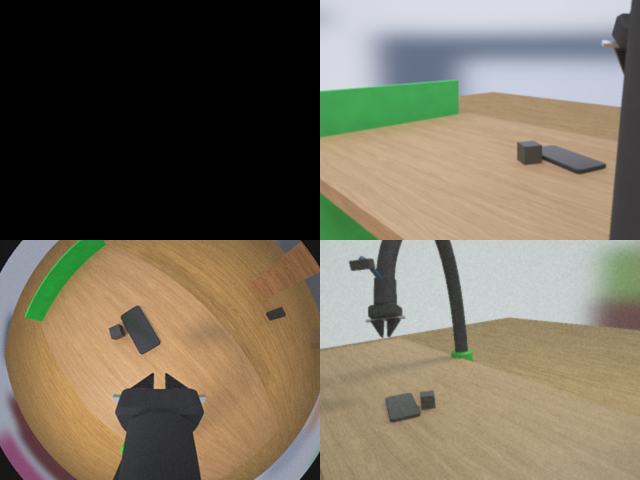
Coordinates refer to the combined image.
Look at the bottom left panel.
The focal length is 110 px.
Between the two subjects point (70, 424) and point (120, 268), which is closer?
point (120, 268)

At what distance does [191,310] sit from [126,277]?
25.8 centimetres

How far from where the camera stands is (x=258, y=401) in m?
0.32

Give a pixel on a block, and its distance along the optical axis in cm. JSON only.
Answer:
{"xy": [117, 332], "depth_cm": 29.9}

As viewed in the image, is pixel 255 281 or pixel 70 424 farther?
pixel 70 424

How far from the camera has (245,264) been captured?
818 mm

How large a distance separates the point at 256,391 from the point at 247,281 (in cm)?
138.3

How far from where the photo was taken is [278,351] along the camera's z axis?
87.5cm

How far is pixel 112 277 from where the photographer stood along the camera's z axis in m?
0.32

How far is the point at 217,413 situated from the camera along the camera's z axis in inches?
13.02

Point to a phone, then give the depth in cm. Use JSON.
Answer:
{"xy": [140, 330], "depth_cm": 32.0}

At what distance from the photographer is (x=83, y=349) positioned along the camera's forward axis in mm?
345

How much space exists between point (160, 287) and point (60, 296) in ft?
1.61

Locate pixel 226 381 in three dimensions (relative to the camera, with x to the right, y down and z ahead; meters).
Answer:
(0.215, 0.071, 0.322)

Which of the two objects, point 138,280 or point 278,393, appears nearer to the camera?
point 138,280

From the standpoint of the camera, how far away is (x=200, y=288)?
90.1 cm

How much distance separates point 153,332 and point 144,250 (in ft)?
4.47

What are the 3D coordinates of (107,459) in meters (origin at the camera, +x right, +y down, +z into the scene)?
(-0.800, 1.495, 1.119)

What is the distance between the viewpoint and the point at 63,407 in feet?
3.60
